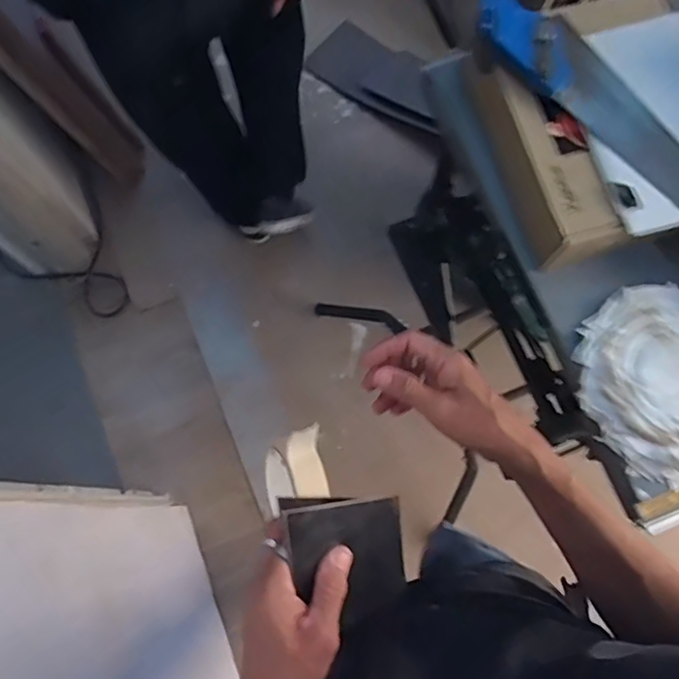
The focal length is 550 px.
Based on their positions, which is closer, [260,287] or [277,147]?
[277,147]

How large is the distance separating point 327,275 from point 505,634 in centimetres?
122.6

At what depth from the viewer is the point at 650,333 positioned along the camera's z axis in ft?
1.95

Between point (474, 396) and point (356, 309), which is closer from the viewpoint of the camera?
point (474, 396)

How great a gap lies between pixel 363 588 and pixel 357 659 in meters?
0.06

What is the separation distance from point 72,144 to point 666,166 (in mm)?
1400

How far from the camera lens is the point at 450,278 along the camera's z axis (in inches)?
39.58

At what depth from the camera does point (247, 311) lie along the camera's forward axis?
5.119 ft

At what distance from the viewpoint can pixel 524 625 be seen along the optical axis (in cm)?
38.2

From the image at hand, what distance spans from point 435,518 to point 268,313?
0.71 metres

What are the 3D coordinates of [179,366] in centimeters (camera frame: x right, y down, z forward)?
(-44.2, 7.9, 152.5)

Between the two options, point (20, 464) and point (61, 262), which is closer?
point (20, 464)

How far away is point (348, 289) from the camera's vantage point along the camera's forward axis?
152.5 centimetres

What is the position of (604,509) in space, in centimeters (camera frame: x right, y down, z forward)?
(20.6, 13.3, 42.1)

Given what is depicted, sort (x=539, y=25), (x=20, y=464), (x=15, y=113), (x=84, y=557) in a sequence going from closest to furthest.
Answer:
1. (x=539, y=25)
2. (x=84, y=557)
3. (x=15, y=113)
4. (x=20, y=464)

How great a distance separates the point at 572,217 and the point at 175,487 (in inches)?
47.32

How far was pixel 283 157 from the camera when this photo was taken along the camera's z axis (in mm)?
1346

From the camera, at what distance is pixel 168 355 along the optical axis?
1537mm

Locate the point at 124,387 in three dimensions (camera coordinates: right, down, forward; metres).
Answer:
(-0.592, 0.136, 1.514)

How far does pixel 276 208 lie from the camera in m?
1.40

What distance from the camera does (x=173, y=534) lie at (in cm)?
116.1

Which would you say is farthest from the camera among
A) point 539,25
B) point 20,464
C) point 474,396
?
point 20,464

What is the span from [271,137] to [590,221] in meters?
0.90
